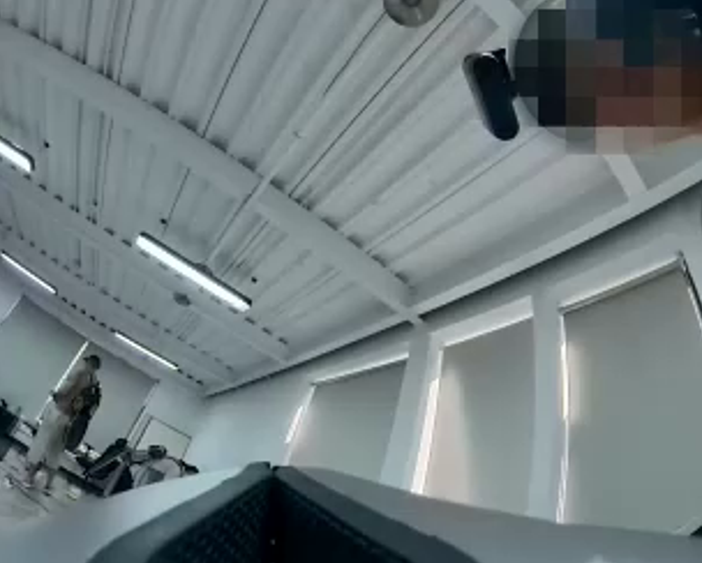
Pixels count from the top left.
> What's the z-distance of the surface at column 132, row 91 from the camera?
Roughly 191.7cm from the viewpoint.
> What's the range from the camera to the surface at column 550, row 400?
The depth is 177.2cm.
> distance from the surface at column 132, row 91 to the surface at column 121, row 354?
Approximately 416.2cm.
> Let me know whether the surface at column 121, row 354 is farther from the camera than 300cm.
Yes.
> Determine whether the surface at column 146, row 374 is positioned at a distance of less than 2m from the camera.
No.
